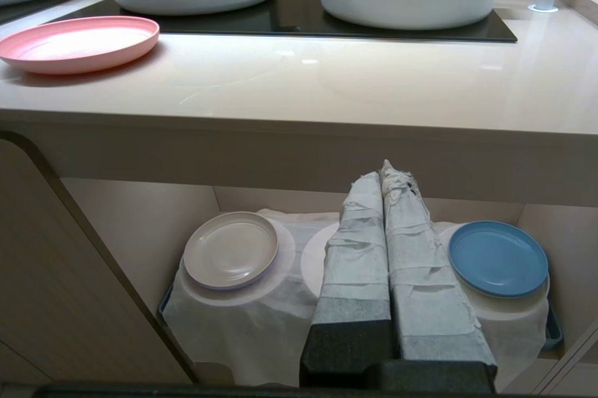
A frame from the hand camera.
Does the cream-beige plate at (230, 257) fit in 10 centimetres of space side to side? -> no
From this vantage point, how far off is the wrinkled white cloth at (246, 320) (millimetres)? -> Roughly 673 millimetres.
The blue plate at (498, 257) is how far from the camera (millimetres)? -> 742 millimetres.
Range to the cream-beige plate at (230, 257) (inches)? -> Approximately 29.2 inches.
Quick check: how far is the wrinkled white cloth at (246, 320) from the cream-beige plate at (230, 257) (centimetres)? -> Best guess: 13.9 centimetres.
